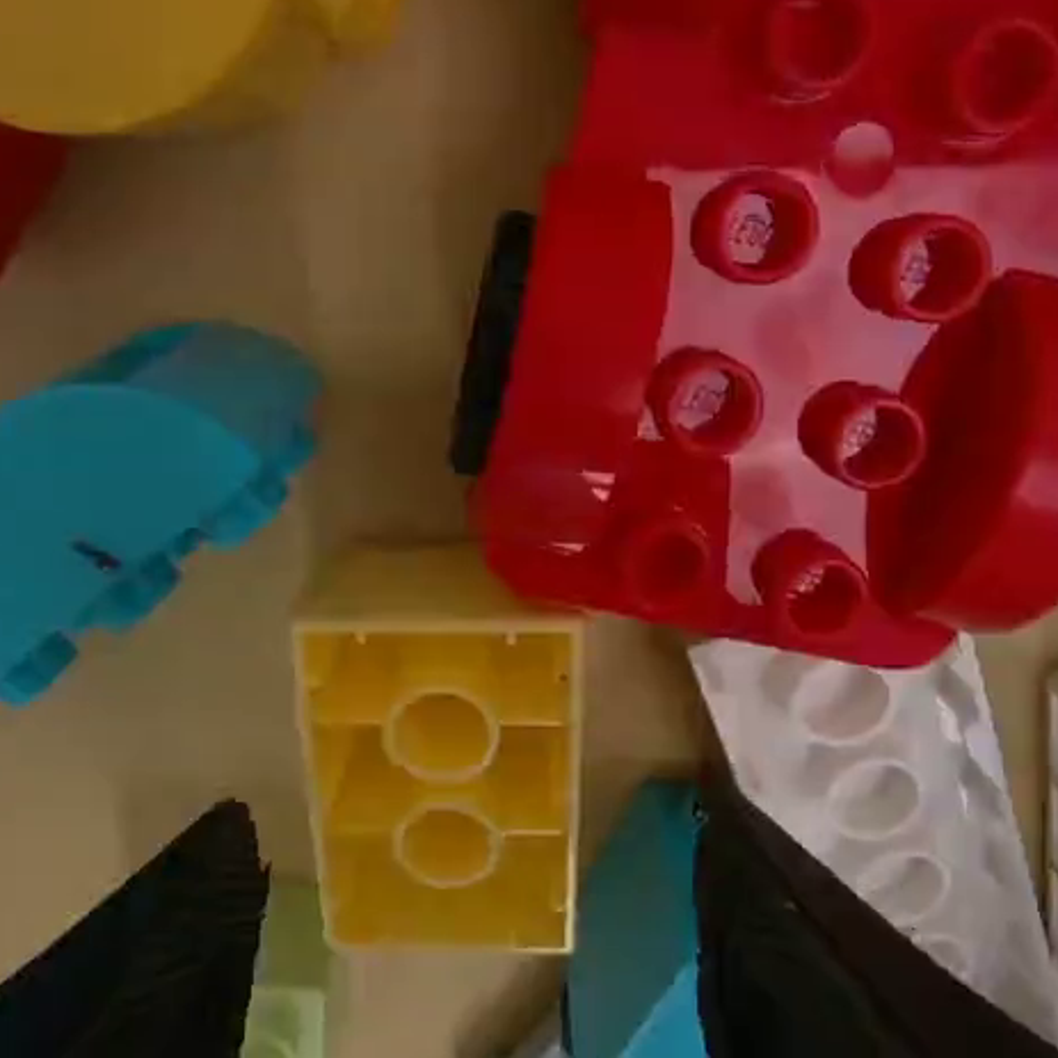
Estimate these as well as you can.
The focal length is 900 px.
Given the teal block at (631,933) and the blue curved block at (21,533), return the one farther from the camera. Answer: the teal block
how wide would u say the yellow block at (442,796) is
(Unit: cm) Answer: about 3.2 cm
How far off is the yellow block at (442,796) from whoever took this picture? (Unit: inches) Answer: about 4.2 in
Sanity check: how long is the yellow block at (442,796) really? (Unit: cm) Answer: about 5.0 cm
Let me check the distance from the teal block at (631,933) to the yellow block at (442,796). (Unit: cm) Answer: about 3.4 cm
